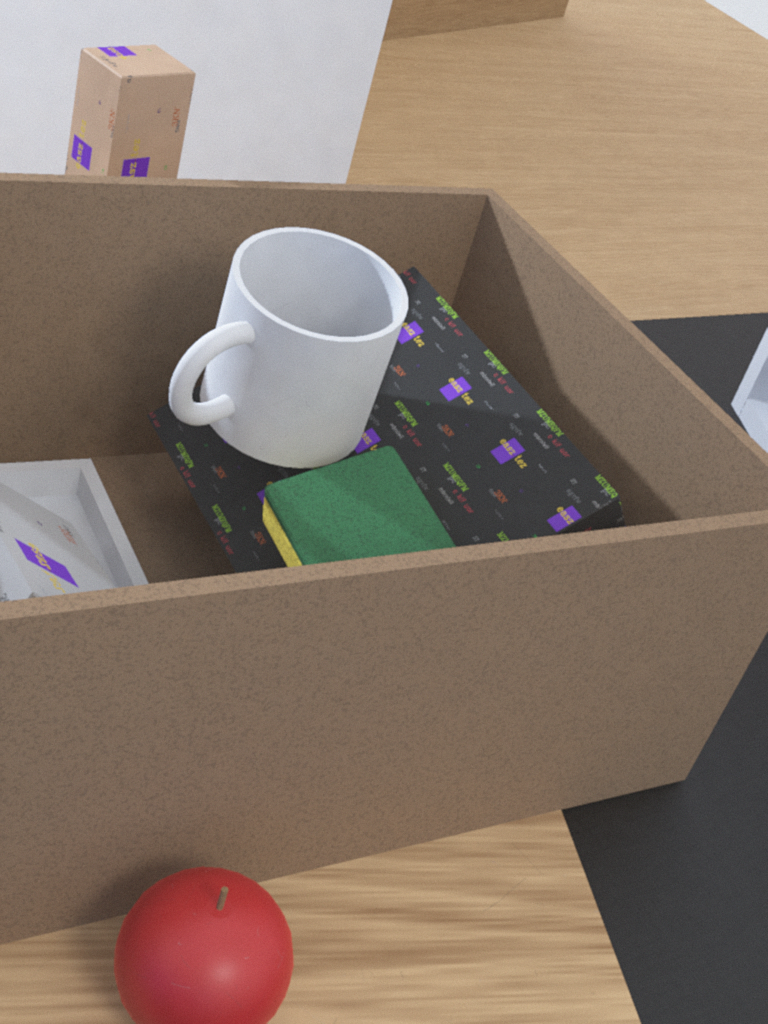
[request] distance from camera to the mug at 287,367 (metres)?
[reply] about 0.607 metres
[request] How far does the camera sit from the spot at 231,416 (metres)?
[reply] about 0.638 metres
[request] Between the spot at 390,176 and the spot at 484,273, which is nearer the lens?
[reply] the spot at 484,273
[request] Depth of the spot at 545,590 from the viewer (metres)?
[reply] about 0.544 metres
[request] Could you work out the distance between the mug at 287,367 and the spot at 390,176 (metres)?
[reply] about 3.180 metres
[request] Can you tell how far the spot at 383,472 is from the camera (metres)?
[reply] about 0.628 metres
[request] Compute the depth of the spot at 463,275 in camera coordinates. Measure in metres.
[reply] about 0.818 metres
[request] What is the distance between the camera and the spot at 38,77 (metres)?
[reply] about 2.103 metres
